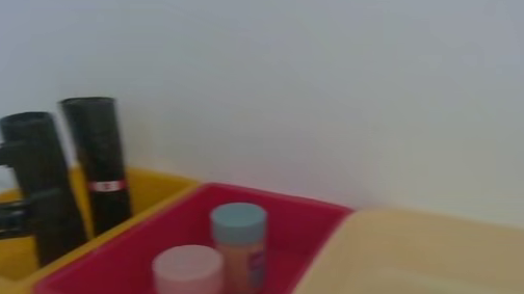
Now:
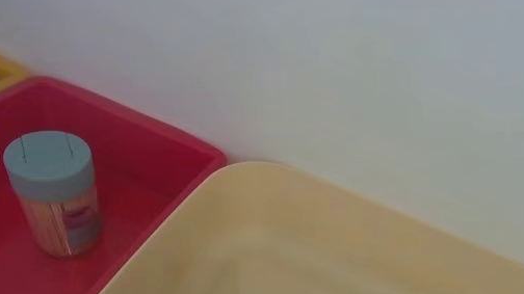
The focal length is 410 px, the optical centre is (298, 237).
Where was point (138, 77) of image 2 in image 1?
[281, 167]
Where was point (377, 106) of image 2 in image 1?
[466, 144]
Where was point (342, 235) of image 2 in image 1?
[456, 256]
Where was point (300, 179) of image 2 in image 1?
[414, 214]
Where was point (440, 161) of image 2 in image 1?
out of view
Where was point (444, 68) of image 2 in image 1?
[510, 104]
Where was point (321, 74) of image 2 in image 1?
[419, 132]
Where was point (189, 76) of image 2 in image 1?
[320, 157]
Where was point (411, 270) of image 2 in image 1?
out of view
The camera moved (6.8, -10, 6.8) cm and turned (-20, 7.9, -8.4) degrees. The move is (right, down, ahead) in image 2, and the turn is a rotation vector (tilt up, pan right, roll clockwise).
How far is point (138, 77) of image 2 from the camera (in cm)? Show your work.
Match in image 1: (281, 167)
Lens distortion: small
Without the rotation = (281, 167) rotated by (20, -7.9, 8.4) degrees = (241, -6)
Shift in x = 241 - 138 = 103 px
Pixels from centre = 241 - 298 = -57 px
Depth = (focal length * move right - pixels from centre * move ahead) / shift = (410 * 6.8 - (-57) * 6.8) / 103 = (2788 - (-387.6)) / 103 = 3175.6 / 103 = 30.8 cm
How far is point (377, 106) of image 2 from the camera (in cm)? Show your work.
Match in image 1: (466, 144)
Lens distortion: small
Without the rotation = (466, 144) rotated by (20, -7.9, 8.4) degrees = (445, 9)
Shift in y = 9 - 106 = -97 px
Pixels from centre = 9 - 237 = -228 px
Depth = (focal length * move down - pixels from centre * move ahead) / shift = (410 * (-10) - (-228) * 6.8) / (-97) = (-4100 - (-1550.4)) / (-97) = -2549.6 / (-97) = 26.3 cm
